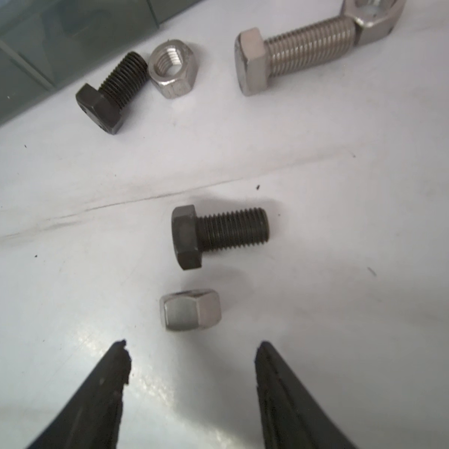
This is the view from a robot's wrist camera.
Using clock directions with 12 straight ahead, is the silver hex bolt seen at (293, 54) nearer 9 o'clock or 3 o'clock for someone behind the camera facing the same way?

3 o'clock

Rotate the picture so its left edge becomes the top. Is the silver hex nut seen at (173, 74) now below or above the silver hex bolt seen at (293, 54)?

above

